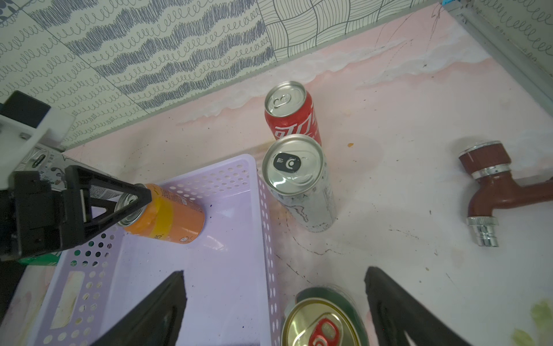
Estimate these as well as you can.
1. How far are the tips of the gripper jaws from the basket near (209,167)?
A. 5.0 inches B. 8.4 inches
B. 8.4 inches
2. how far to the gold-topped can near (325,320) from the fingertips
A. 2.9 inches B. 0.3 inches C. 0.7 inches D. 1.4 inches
A. 2.9 inches
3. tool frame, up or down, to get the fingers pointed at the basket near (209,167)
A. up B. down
B. down
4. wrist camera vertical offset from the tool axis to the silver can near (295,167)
up by 0.7 inches
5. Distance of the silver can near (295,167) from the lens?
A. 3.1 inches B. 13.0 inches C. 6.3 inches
C. 6.3 inches
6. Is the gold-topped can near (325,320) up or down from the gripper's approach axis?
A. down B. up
A. down
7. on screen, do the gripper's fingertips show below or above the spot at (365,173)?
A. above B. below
B. below
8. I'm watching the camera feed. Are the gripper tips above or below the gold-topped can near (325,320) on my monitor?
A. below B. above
B. above
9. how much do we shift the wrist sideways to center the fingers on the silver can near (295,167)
right by 0.7 inches
